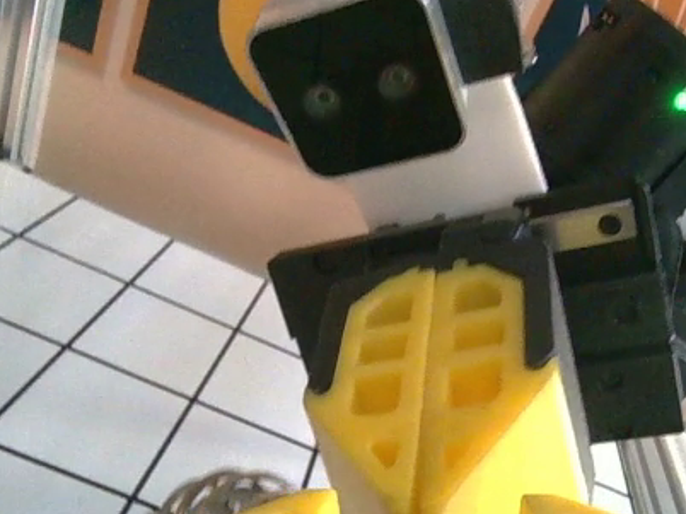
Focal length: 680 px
Of the pair the spot at pixel [19, 149] and the spot at pixel [668, 432], the one farther out is the spot at pixel [19, 149].
Of the pair the spot at pixel [5, 239] and the spot at pixel [587, 484], the one farther out is the spot at pixel [5, 239].
Of the spot at pixel [60, 128] and the spot at pixel [439, 207], the camera is farther from the spot at pixel [60, 128].
From where the picture was taken, the spot at pixel [517, 463] is about 110 mm away.
